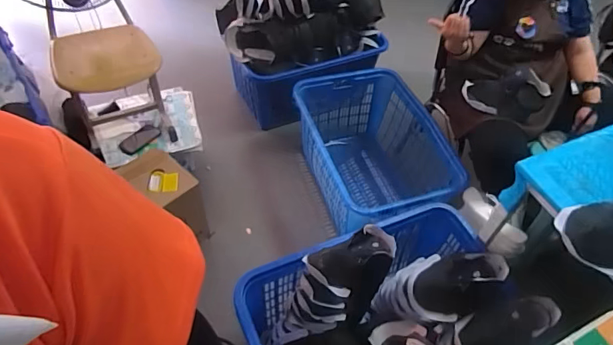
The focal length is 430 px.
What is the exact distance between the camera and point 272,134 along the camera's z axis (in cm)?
222.7

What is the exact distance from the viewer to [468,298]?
1.29m

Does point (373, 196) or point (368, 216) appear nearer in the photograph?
point (368, 216)

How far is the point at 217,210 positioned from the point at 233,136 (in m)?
0.44

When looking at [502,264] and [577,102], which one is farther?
[577,102]

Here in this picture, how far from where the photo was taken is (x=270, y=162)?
213.5 cm

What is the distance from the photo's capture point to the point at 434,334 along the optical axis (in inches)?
52.59

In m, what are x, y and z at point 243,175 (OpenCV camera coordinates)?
(-0.302, 0.015, 2.095)

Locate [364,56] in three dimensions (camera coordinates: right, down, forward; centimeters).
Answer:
(28.1, -55.5, 207.3)

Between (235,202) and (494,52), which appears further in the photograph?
(235,202)

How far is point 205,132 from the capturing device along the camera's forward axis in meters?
2.27

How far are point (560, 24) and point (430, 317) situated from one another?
118.7 cm

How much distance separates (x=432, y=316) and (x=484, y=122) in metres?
0.71

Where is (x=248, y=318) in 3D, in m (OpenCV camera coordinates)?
(-0.166, 0.423, 1.248)

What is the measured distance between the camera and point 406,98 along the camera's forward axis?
1.96 meters

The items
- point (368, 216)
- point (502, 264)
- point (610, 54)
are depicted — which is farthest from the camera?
point (610, 54)

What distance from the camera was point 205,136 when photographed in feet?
7.33

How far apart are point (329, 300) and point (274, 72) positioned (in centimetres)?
108.6

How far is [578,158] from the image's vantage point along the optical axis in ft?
3.90

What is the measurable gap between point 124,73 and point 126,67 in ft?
0.08

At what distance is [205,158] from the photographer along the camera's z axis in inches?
81.33

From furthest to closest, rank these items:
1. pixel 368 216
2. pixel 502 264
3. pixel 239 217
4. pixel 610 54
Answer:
pixel 610 54, pixel 239 217, pixel 368 216, pixel 502 264

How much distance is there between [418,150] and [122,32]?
133.6 cm
